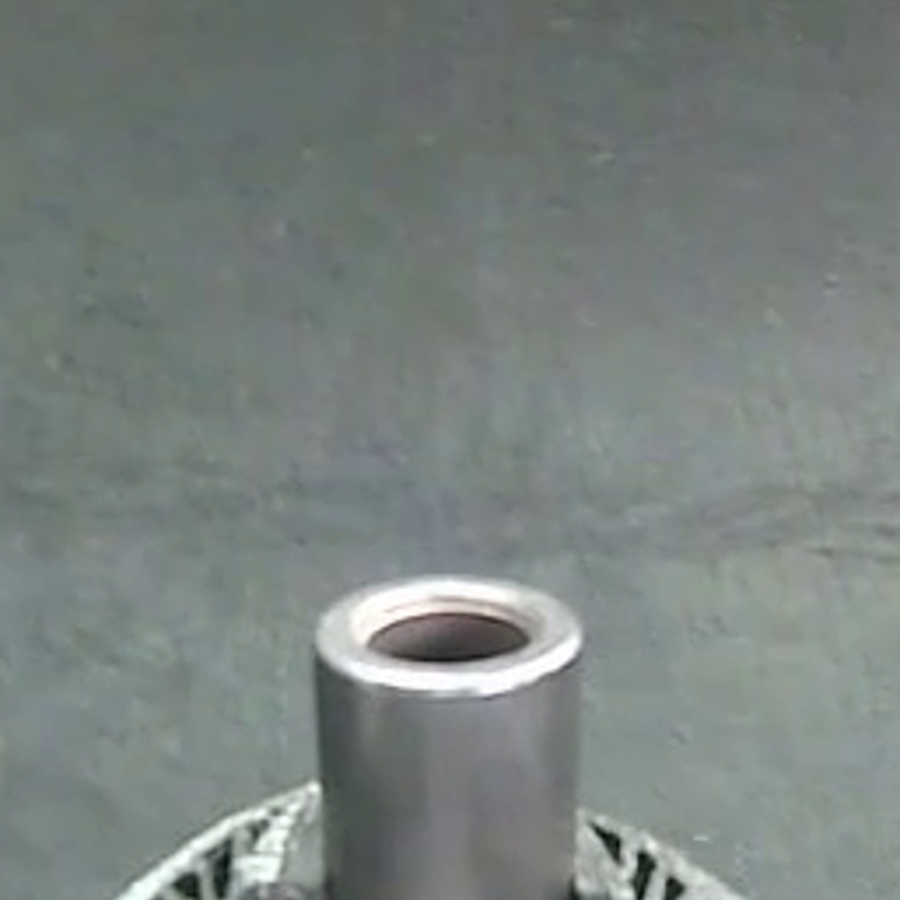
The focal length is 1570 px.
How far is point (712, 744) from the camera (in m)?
0.24
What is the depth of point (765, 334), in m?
0.30
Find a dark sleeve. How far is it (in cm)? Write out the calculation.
Location: (453, 758)
Endpoints: (323, 843), (576, 843)
Size in the image = 576 − 323 = 253 px
Actual size ≈ 1.9 cm
Depth = focal length × actual size / size in the image = 1570 × 1.9 / 253 = 11.8 cm
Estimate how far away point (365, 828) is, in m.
0.11
